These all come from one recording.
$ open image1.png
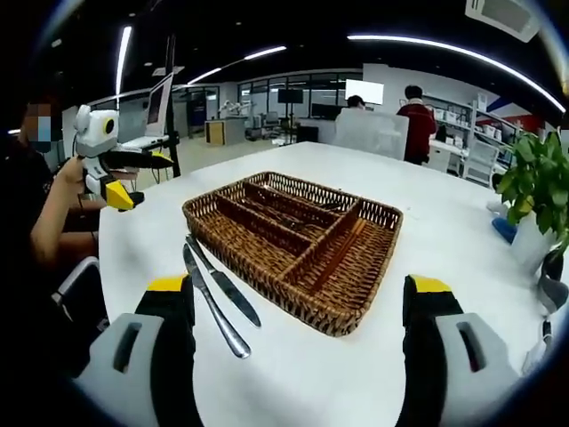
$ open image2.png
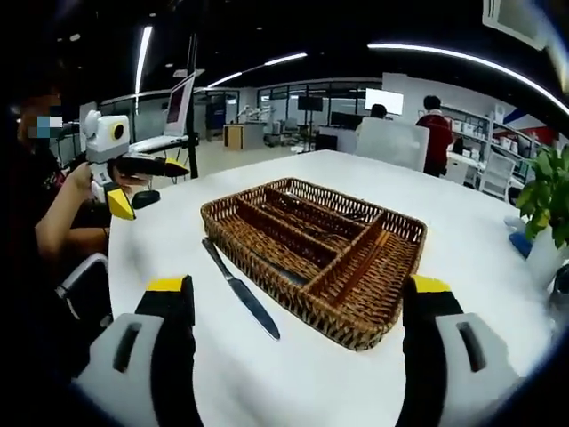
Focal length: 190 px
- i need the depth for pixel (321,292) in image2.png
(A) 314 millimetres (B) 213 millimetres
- B
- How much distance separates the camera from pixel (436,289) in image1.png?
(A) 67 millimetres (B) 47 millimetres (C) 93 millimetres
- A
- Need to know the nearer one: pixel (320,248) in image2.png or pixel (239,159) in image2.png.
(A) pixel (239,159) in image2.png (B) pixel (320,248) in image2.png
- B
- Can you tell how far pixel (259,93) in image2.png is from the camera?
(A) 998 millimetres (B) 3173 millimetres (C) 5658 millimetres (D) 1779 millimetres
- C
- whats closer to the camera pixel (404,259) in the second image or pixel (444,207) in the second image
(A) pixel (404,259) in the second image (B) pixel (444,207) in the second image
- A
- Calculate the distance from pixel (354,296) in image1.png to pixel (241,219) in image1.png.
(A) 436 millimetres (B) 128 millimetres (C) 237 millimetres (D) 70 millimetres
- C
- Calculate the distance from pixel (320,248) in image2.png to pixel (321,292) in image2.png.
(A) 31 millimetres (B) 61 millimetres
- B
